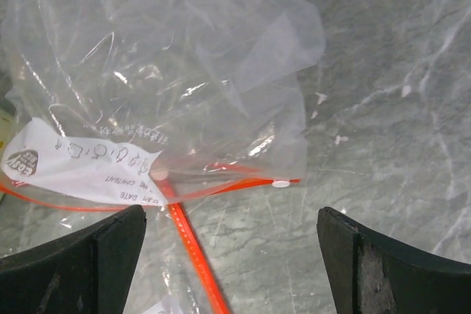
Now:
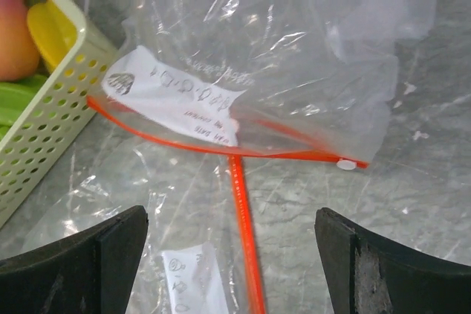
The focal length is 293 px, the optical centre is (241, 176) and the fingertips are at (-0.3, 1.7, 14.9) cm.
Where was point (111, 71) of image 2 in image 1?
[9, 152]
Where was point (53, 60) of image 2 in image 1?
out of view
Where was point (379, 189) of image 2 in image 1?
[316, 197]
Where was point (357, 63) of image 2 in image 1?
[266, 97]
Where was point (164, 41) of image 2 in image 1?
[60, 114]
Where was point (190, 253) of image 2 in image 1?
[151, 313]
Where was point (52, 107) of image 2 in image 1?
out of view
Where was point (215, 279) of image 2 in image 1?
out of view
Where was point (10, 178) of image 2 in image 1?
out of view
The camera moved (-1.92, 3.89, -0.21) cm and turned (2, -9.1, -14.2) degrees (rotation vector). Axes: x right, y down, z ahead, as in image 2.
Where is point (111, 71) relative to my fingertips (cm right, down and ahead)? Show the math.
In image 1: (9, 152)
Lens distortion: small
With the camera's turn undone = (9, 152) rotated by (-2, 9.1, 14.2) degrees = (87, 119)
Shift in y = 119 - 71 = 48 px
Pixels from centre = 119 - 176 = -57 px
Depth = (focal length * move down - pixels from centre * move ahead) / shift = (293 * 3.89 - (-57) * (-0.21)) / 48 = (1139.77 - 11.97) / 48 = 1127.8 / 48 = 23.5 cm
Right of the camera = (x - centre x) * depth / focal length = (111 - 241) * 23.5 / 293 = -10.4 cm
Down from the camera = (y - centre y) * depth / focal length = (71 - 176) * 23.5 / 293 = -8.4 cm
Offset = (right, down, depth) - fingertips = (-10.4, -8.4, 23.5) - (-0.3, 1.7, 14.9) = (-10.1, -10.1, 8.6) cm
Would closing now pinch that exact spot? no
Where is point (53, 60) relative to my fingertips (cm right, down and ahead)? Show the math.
In image 1: out of view, so can't triangulate
Depth ≈ 24.6 cm
Right of the camera ≈ -16.0 cm
Down from the camera ≈ -9.9 cm
Offset = (right, down, depth) - fingertips = (-16.0, -9.9, 24.6) - (-0.3, 1.7, 14.9) = (-15.7, -11.6, 9.7) cm
Would closing now pinch that exact spot? no
